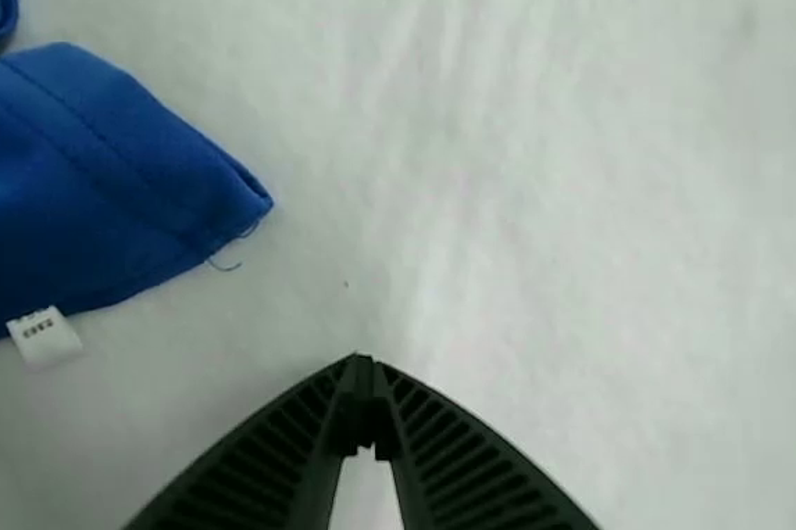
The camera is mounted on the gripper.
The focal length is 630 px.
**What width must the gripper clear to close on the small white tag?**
1.4cm.

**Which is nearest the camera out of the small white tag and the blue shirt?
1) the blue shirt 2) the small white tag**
1

